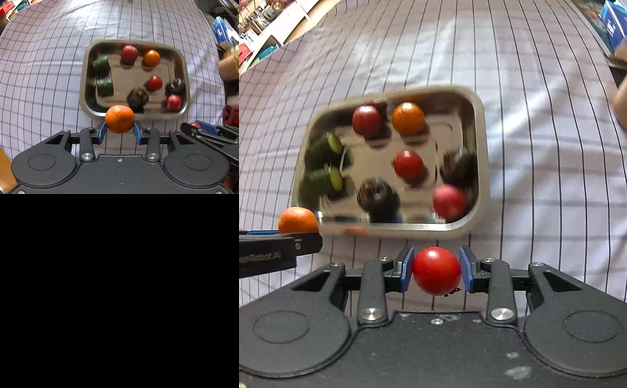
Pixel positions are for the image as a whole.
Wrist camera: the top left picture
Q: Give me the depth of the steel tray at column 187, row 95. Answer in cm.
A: Roughly 24.2 centimeters.
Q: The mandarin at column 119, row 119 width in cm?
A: Just about 4.0 centimeters.
